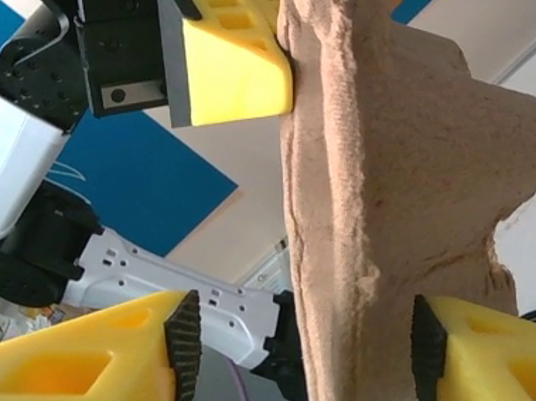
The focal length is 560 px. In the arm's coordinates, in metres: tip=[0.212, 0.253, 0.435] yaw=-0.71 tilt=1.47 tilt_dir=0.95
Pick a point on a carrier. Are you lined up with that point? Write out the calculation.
Carrier: pixel (386, 133)
Spot straight below the gripper: (374, 365)
Error right in the image ≈ 0.029 m
Error up in the image ≈ 0.012 m
Image right, in the arm's axes = (cos(yaw), sin(yaw)) = (cos(-0.71), sin(-0.71)) = (0.758, -0.652)
Image up, in the arm's axes = (-sin(yaw), cos(yaw)) = (0.652, 0.758)
Move = error right × image right + error up × image up = 0.029 × (0.758, -0.652) + 0.012 × (0.652, 0.758) = (0.030, -0.010) m
Target = tip + move = (0.212, 0.253) + (0.030, -0.010) = (0.242, 0.243) m
Distance to move = √(0.030² + (-0.010)²) = 0.032 m
Lined up (within 0.02 m)? 0.032 ≥ 0.02, so no
